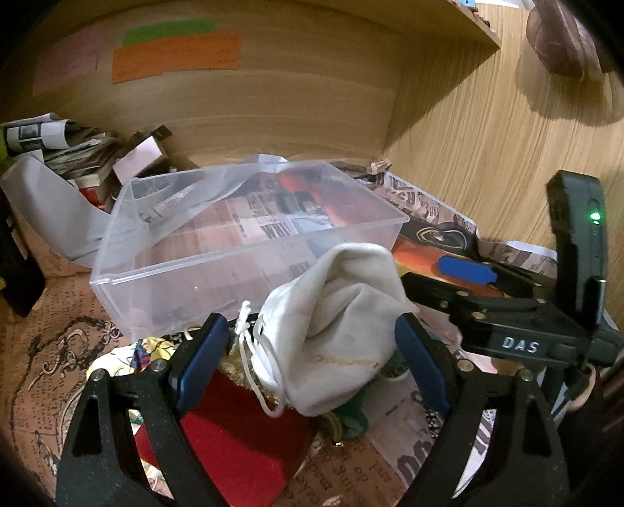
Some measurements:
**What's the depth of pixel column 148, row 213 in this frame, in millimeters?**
Pixel column 148, row 213 sits about 240 mm away.

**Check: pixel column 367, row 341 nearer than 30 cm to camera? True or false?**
True

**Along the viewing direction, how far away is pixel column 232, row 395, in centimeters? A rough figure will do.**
Estimated at 10 cm.

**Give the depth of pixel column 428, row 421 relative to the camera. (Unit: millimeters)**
About 125 mm.

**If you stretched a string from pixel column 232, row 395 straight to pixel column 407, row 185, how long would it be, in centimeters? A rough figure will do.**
46 cm or so.

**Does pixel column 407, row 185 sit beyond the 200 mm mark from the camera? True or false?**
True

